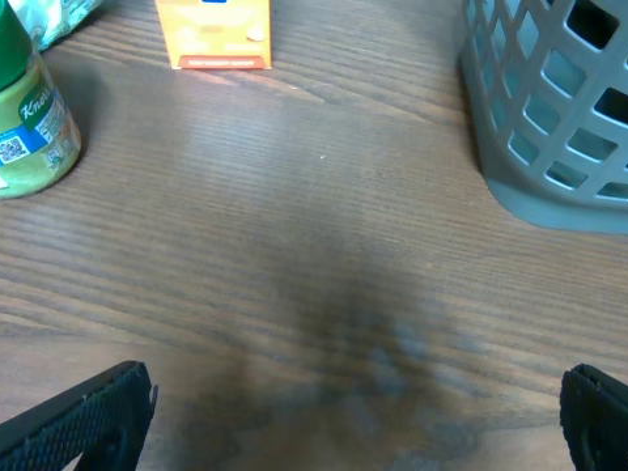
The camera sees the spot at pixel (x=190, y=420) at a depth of 7.1in.
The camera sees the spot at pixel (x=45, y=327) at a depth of 7.8in.
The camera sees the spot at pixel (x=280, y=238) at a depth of 9.1in.
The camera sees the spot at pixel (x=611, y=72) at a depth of 6.2in.
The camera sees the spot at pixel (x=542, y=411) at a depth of 7.4in.
